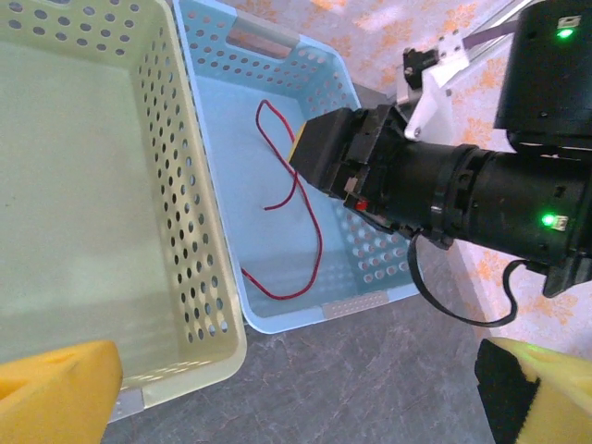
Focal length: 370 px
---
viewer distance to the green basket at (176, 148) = 27.7 centimetres
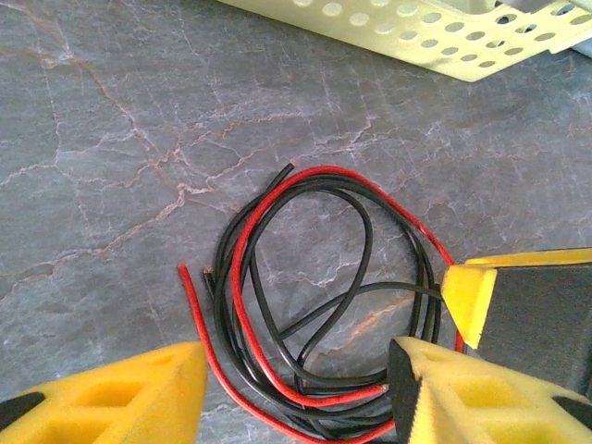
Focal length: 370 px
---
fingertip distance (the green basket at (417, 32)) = 16.4 centimetres
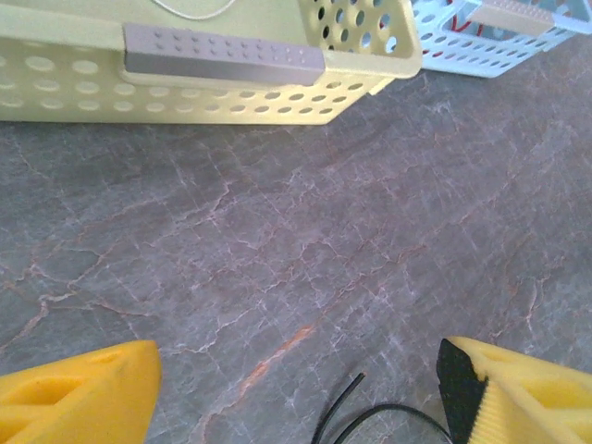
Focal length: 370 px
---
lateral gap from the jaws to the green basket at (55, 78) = Left: 9.5 centimetres
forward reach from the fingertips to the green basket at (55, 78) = 8.1 centimetres
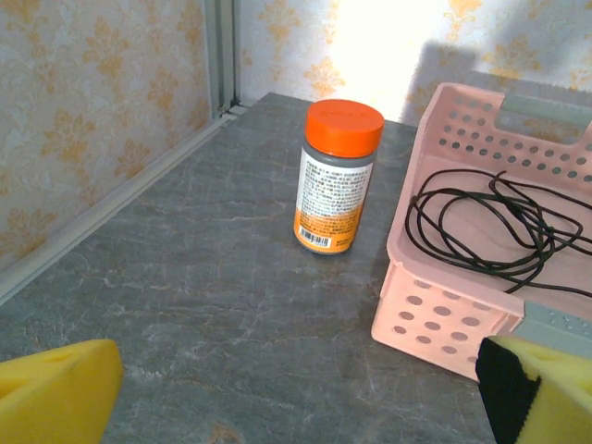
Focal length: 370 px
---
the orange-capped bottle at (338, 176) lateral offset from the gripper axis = Right: 2.7 centimetres
